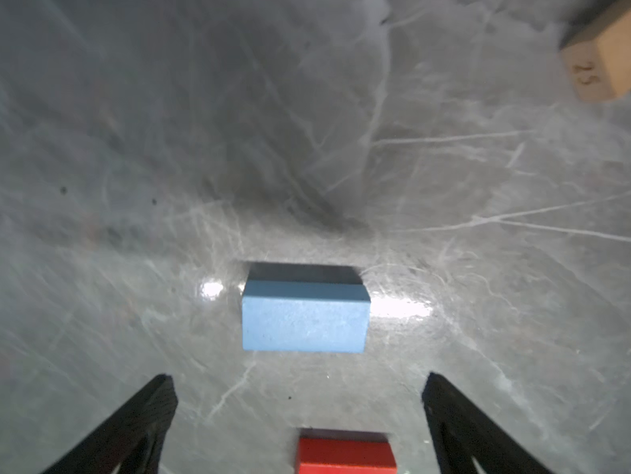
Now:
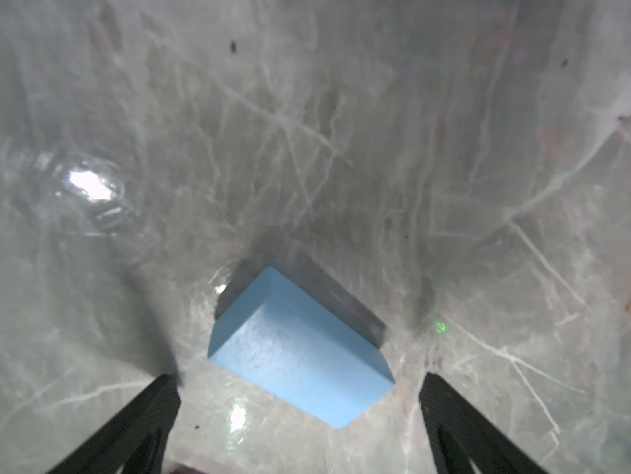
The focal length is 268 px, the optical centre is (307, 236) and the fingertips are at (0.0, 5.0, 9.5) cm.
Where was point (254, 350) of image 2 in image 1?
[260, 330]
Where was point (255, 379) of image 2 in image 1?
[287, 347]
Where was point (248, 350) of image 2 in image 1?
[257, 332]
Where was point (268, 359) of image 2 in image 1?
[272, 331]
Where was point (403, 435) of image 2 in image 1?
[453, 334]
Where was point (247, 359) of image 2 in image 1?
[262, 337]
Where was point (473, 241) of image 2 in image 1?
[358, 174]
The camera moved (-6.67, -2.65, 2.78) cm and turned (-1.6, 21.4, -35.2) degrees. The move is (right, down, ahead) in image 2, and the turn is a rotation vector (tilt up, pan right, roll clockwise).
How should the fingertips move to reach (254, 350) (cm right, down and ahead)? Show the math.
In image 1: (260, 330)
Lens distortion: small
Without the rotation = (260, 330) rotated by (1.6, -21.4, 35.2) degrees = (95, 253)
Disparity in x = 95 - 254 = -159 px
Pixels from centre = 95 - 307 = -212 px
Depth = (focal length × move right - pixels from centre × move ahead) / disparity = (268 × (-6.67) - (-212) × 2.78) / (-159) = (-1787.56 - (-589.36)) / (-159) = -1198.2 / (-159) = 7.5 cm
Right of the camera ≈ -1.5 cm
Down from the camera ≈ 3.0 cm
Offset = (right, down, depth) - fingertips = (-1.5, 3.0, 7.5) - (0.0, 5.0, 9.5) = (-1.5, -2.0, -2.0) cm
Would closing now pinch that exact spot? no
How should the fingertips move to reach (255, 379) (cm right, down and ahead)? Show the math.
In image 1: (287, 347)
Lens distortion: small
Without the rotation = (287, 347) rotated by (1.6, -21.4, 35.2) degrees = (115, 286)
Disparity in x = 115 - 255 = -140 px
Pixels from centre = 115 - 307 = -192 px
Depth = (focal length × move right - pixels from centre × move ahead) / disparity = (268 × (-6.67) - (-192) × 2.78) / (-140) = (-1787.56 - (-533.76)) / (-140) = -1253.8 / (-140) = 9.0 cm
Right of the camera ≈ -1.7 cm
Down from the camera ≈ 4.5 cm
Offset = (right, down, depth) - fingertips = (-1.7, 4.5, 9.0) - (0.0, 5.0, 9.5) = (-1.7, -0.5, -0.5) cm
Would closing now pinch that exact spot? yes
